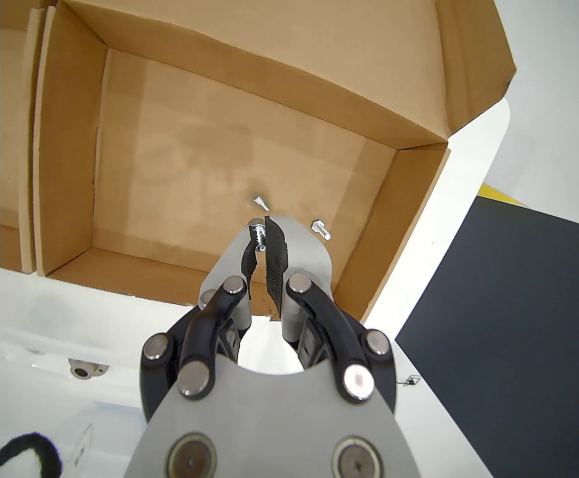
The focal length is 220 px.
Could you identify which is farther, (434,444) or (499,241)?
(434,444)

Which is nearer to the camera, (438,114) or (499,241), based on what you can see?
(438,114)

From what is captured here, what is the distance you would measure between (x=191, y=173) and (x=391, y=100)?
0.196m

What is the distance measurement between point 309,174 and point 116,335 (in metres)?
0.328

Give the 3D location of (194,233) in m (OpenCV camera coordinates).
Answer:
(-0.094, 0.004, 0.250)

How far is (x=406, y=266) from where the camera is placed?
29.3 cm

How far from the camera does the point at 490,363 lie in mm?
616

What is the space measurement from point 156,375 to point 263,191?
7.81 inches

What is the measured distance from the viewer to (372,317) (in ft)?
1.056

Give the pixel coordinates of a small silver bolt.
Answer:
[258, 237]

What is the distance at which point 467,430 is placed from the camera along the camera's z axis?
0.606m

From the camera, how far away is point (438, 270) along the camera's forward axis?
0.920 metres

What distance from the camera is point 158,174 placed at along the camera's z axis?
0.225m

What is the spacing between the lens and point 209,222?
247 mm

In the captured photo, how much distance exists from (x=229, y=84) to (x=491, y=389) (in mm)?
1033

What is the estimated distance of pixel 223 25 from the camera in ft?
0.455

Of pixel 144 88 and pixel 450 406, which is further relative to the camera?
pixel 450 406

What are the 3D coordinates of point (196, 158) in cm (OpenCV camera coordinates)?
(-8.2, -7.4, 22.3)
